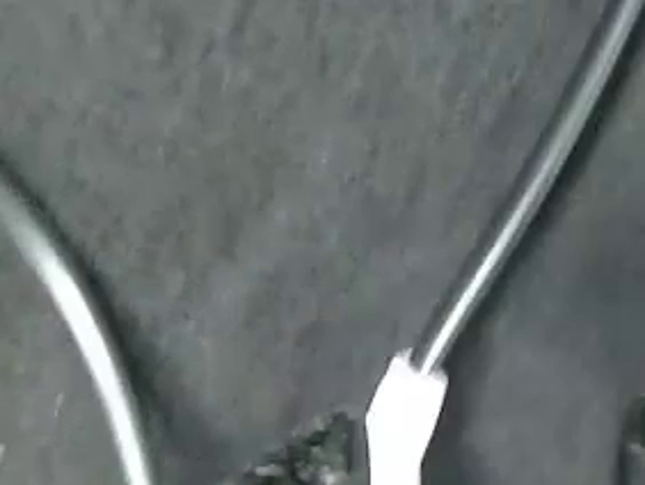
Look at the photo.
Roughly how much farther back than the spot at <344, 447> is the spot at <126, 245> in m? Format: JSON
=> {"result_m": 0.03}
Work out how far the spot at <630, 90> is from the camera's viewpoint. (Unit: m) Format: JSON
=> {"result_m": 0.14}
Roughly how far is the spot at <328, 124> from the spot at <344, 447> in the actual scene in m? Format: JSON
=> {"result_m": 0.05}
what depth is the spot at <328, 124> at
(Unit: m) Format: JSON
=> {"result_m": 0.14}
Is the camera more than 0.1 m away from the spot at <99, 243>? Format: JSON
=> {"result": true}
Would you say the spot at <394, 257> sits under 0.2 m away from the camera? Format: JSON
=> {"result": true}
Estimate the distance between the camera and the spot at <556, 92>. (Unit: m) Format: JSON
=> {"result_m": 0.14}
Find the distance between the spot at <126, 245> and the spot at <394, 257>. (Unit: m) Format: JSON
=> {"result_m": 0.04}
